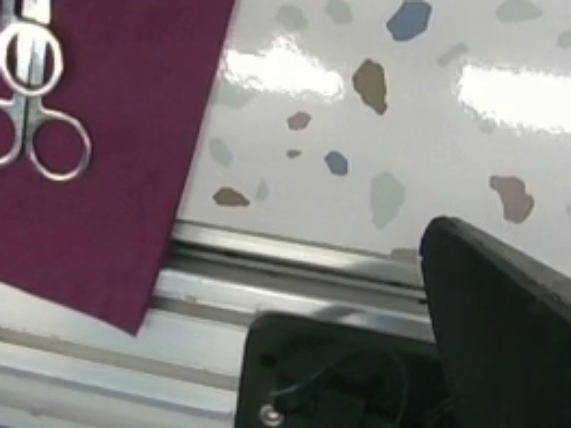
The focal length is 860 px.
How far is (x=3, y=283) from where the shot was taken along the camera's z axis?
1.131 ft

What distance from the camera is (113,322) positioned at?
0.339m

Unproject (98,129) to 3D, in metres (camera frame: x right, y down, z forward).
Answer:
(-0.070, -0.032, 0.315)

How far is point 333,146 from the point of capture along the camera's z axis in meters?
0.310

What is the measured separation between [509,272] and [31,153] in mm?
242

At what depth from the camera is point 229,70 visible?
11.94 inches

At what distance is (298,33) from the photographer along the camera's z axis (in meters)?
0.296

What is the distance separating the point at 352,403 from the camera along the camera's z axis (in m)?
0.339

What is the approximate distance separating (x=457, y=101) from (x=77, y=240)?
0.152 meters

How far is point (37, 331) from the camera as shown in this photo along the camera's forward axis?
13.84 inches

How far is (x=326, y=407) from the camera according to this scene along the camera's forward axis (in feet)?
1.118

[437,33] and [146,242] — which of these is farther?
[146,242]

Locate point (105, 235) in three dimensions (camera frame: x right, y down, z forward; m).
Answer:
(-0.070, 0.008, 0.330)

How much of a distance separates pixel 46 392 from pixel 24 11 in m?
0.161

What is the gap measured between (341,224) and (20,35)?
137 millimetres

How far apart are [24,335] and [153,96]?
0.394 feet

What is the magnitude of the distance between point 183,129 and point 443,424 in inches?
5.52

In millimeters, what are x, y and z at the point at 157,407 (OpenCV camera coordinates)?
(-54, 79, 357)

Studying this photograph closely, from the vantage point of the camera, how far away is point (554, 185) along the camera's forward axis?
1.006 ft

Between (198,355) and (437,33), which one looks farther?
(198,355)
